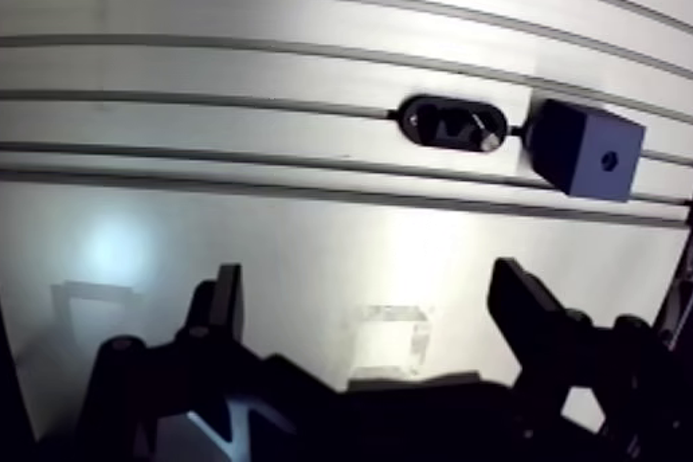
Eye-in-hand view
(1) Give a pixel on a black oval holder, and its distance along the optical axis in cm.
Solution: x=454, y=125, 43.3 cm
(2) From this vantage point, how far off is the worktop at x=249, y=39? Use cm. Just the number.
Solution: 41.4
